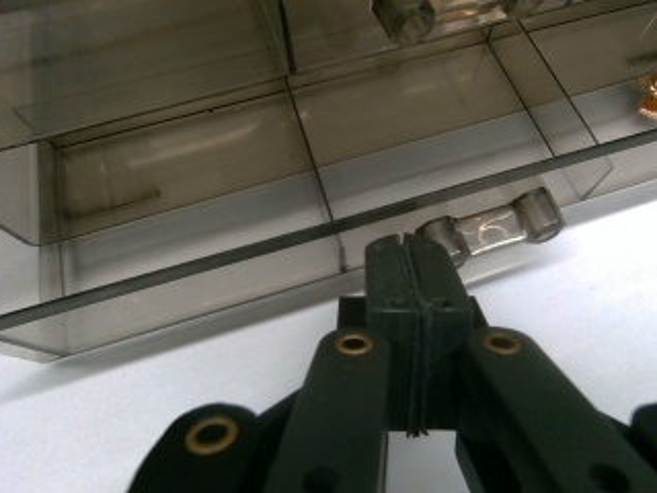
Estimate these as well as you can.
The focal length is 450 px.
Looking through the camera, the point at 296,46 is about 4 inches away.
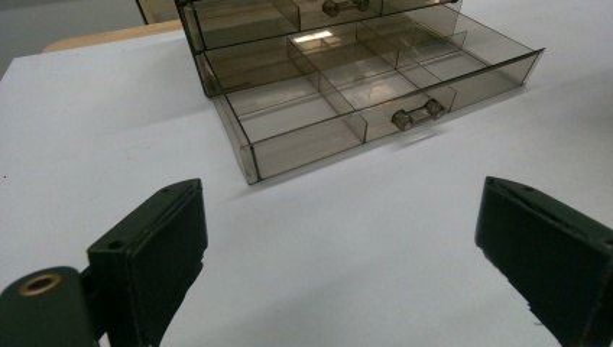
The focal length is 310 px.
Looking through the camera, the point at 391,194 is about 7 inches away.
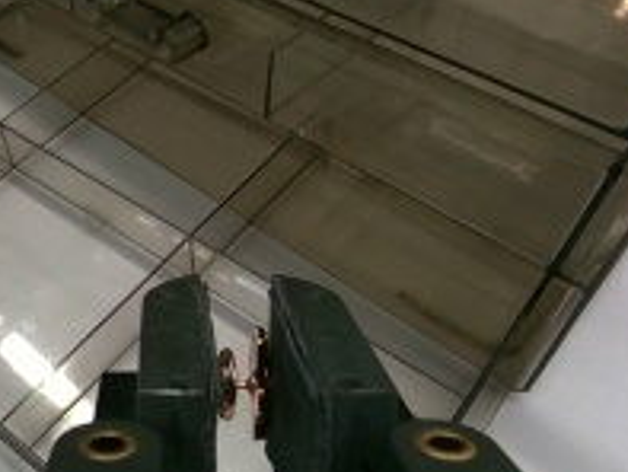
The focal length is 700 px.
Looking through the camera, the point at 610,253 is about 5 inches away.
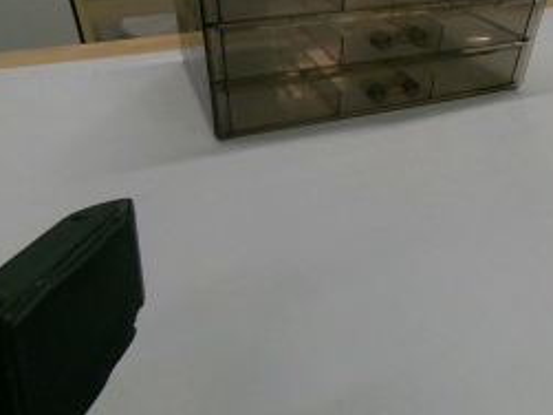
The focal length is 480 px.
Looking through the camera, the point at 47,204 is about 10 inches away.
